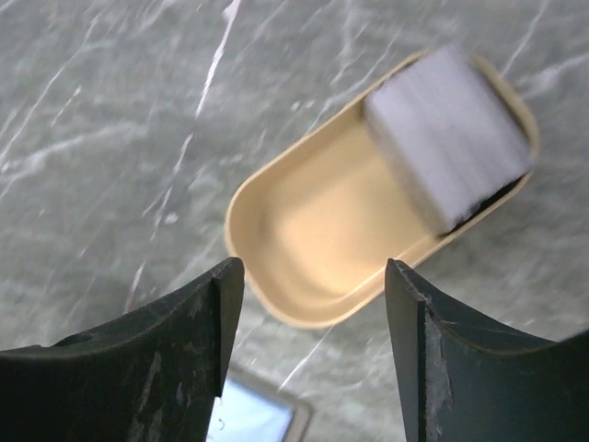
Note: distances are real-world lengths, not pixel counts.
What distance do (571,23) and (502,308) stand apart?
0.202 metres

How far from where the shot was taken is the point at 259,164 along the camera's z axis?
0.957 feet

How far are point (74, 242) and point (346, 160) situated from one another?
0.214 metres

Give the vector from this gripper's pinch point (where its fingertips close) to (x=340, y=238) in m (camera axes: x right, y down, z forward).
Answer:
(0.025, -0.006, 0.122)

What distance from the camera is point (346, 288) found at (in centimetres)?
26.8

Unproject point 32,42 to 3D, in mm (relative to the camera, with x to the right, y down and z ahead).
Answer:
(-209, -143, 336)

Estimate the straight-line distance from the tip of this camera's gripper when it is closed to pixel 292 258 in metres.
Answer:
0.128

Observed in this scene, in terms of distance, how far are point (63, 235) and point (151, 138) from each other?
0.100 metres

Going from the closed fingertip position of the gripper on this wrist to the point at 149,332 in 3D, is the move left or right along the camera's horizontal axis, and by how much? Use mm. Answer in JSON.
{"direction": "left", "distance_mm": 37}

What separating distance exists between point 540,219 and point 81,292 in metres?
0.332

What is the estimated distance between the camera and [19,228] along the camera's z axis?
325 mm

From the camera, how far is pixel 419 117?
0.213 m

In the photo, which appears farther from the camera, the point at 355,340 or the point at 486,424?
the point at 355,340

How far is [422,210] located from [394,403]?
13.1 cm

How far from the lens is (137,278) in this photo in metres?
0.303

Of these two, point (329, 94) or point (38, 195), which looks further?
point (38, 195)

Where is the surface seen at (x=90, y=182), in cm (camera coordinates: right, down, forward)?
(-15.4, -2.9, 31.7)

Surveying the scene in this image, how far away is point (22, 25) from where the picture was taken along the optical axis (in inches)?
13.33

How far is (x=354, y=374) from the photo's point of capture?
0.268m

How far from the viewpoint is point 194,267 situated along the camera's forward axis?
0.296 metres

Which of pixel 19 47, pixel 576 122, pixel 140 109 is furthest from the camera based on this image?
pixel 19 47

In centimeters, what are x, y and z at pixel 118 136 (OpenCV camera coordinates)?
(-13.3, -6.4, 31.5)

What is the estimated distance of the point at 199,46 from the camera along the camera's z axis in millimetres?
308

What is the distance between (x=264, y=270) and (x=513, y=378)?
0.232 meters

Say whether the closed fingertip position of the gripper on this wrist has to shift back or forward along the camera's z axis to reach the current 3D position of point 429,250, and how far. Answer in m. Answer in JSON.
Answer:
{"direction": "forward", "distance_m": 0.090}

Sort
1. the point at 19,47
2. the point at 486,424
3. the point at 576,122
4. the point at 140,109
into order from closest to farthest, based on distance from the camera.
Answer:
the point at 486,424 → the point at 576,122 → the point at 140,109 → the point at 19,47

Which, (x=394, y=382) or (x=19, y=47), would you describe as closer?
(x=394, y=382)
